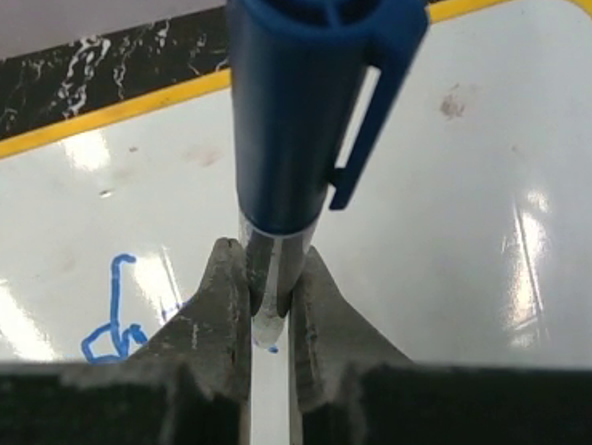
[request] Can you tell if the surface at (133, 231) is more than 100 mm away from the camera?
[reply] yes
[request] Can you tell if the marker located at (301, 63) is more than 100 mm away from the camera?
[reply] no
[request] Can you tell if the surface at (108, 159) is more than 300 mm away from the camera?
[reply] no
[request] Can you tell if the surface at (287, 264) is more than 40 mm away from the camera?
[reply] yes
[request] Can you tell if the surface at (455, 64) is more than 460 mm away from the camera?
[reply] no
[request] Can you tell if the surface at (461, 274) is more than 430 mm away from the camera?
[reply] no
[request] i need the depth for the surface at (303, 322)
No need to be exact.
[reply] roughly 99 mm
